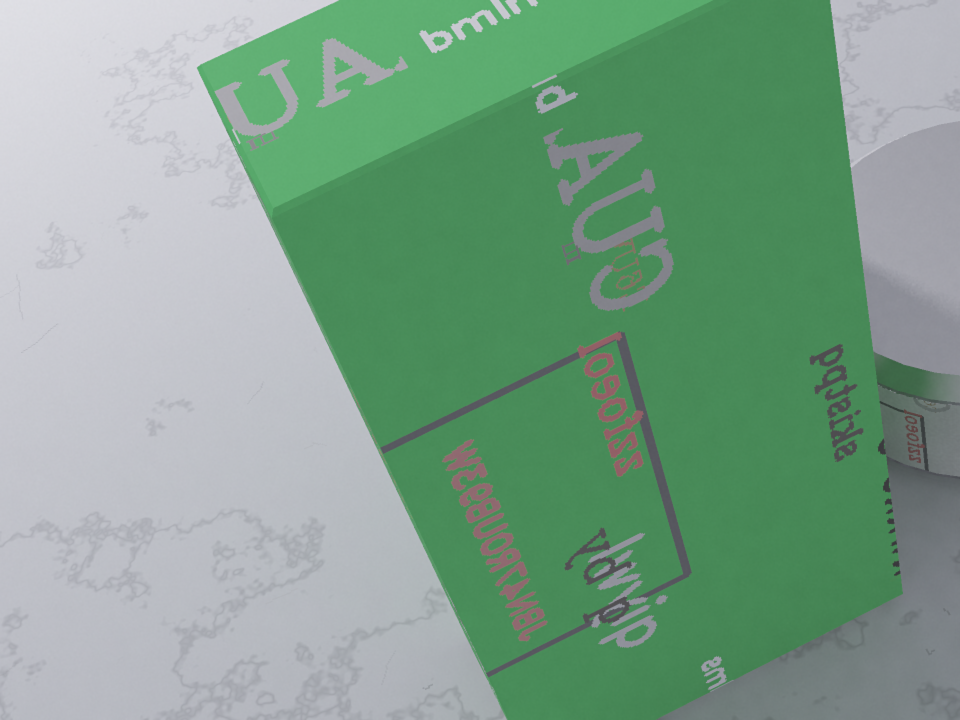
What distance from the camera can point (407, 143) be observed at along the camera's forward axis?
24.6 cm

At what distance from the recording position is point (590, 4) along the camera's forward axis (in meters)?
0.256

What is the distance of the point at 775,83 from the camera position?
26.4cm

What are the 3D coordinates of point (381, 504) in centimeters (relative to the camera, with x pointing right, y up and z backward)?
(-2.4, -3.5, -42.6)

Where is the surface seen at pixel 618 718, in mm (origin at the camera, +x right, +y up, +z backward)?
(28, -74, -364)

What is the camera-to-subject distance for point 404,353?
0.271m

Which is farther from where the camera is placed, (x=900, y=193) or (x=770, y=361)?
(x=900, y=193)

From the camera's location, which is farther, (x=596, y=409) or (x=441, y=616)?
(x=441, y=616)

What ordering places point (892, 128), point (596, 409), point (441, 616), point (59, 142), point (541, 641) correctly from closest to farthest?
point (596, 409) → point (541, 641) → point (441, 616) → point (892, 128) → point (59, 142)

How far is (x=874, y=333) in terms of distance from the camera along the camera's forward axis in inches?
14.86

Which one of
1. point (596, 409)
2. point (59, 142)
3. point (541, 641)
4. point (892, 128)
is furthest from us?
point (59, 142)

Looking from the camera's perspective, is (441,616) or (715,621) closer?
(715,621)

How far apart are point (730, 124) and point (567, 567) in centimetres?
9.5

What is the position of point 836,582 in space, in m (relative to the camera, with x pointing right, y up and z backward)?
(0.073, -0.045, -0.362)

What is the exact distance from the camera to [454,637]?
15.59 inches

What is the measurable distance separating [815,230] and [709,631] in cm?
10.1

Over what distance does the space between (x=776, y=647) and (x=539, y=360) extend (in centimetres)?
11.6

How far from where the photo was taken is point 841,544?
35.3cm

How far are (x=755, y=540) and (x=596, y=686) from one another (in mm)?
44

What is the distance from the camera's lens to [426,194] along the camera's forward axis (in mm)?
252

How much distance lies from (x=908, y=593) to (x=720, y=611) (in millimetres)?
49

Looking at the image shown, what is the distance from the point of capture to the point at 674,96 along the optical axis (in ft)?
0.847

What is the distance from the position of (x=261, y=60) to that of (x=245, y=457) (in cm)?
19.4
